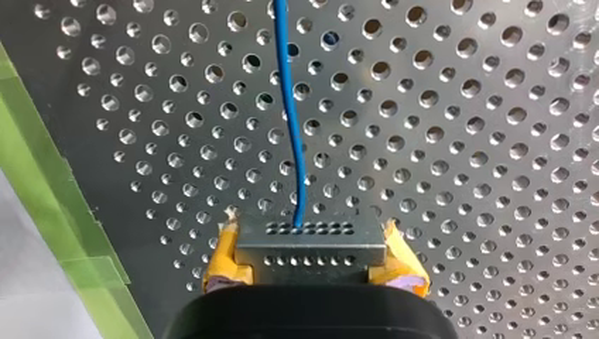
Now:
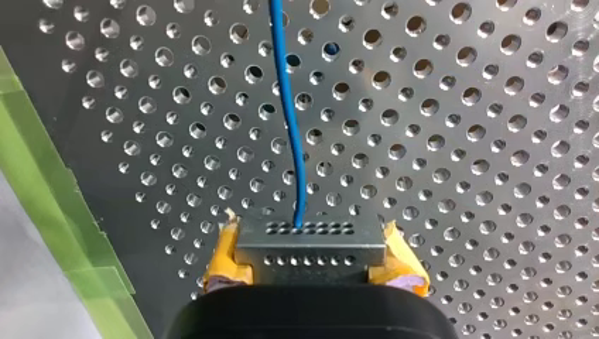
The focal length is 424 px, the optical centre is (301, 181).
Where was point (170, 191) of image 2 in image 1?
[166, 181]
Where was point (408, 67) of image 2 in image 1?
[409, 57]
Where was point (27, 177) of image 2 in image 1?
[22, 165]
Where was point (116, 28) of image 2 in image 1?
[113, 15]
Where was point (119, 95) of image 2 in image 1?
[115, 82]
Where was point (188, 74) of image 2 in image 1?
[185, 62]
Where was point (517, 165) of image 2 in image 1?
[516, 158]
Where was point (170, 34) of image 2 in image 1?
[167, 21]
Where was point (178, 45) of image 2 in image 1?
[176, 33]
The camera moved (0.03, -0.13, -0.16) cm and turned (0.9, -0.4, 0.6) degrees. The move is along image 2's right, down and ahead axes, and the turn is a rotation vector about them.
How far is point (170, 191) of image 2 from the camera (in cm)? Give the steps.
Same point in image 1: (166, 181)
Lens distortion: small
Corrected for the turn = (166, 181) rotated by (-0.9, 0.4, -0.6) degrees = (169, 189)
Disparity in y = 189 - 191 = -2 px, too small to triangulate
Depth by eye ~ 25.1 cm
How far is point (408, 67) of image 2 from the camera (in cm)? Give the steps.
Same point in image 1: (409, 57)
Lens distortion: small
Corrected for the turn = (409, 57) rotated by (-0.9, 0.4, -0.6) degrees = (410, 63)
Disparity in y = 63 - 67 = -4 px, too small to triangulate
Depth by eye ~ 20.6 cm
